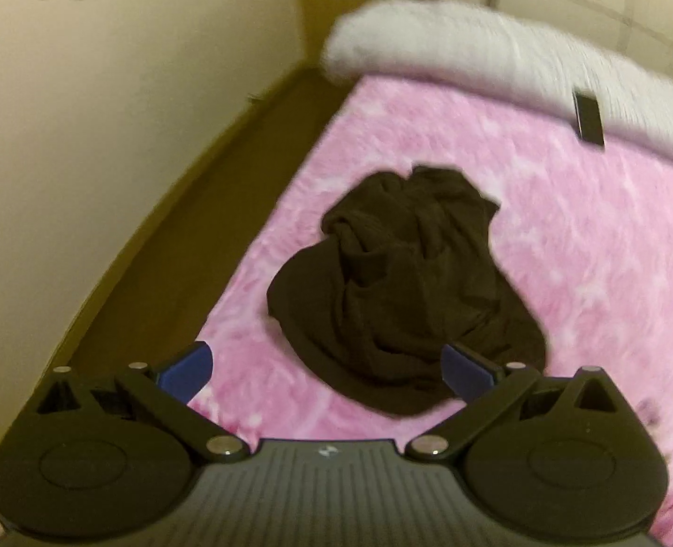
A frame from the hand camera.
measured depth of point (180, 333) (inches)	44.1
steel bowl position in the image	No steel bowl visible.
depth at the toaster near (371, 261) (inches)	No toaster in this image.
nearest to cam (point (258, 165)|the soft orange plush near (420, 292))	Not in this picture.
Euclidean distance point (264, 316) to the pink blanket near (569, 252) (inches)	19.2
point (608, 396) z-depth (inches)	2.6
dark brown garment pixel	(405, 285)
